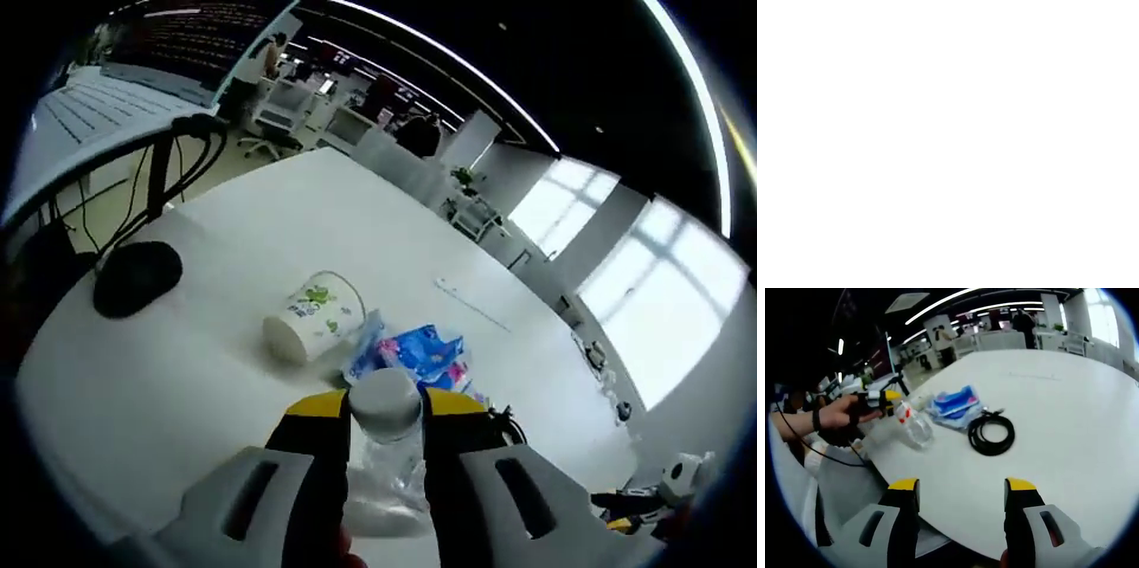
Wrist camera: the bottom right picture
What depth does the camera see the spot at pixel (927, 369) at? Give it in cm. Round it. The spot at pixel (927, 369) sits about 418 centimetres away.
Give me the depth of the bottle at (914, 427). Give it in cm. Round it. About 29 centimetres from the camera.
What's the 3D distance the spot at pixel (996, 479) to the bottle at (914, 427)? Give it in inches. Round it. About 9 inches, straight-line.
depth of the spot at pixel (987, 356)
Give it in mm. Maybe 791 millimetres.
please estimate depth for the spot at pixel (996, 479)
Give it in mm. Its depth is about 196 millimetres.
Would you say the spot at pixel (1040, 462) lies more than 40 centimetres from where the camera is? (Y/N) N.
